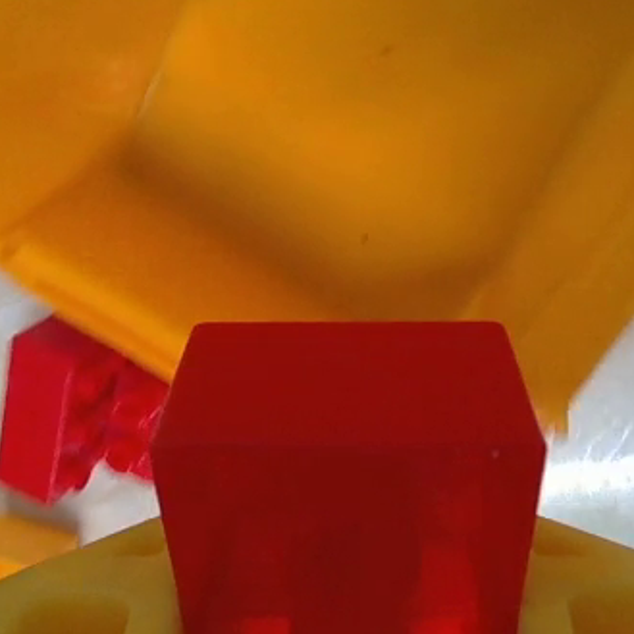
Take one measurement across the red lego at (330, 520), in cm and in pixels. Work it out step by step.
True size ≈ 3.0 cm
Opposite edges: (164, 520), (532, 520)
Size in the image = 532 − 164 = 368 px
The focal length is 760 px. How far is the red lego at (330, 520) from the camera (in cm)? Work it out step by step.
Depth = focal length × true size / size in the image = 760 × 3.0 / 368 = 6.2 cm
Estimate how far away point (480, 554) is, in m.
0.062
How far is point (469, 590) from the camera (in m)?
0.063
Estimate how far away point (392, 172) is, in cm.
18.4
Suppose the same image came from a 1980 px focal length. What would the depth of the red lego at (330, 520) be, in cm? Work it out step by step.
Depth = focal length × true size / size in the image = 1980 × 3.0 / 368 = 16.1 cm
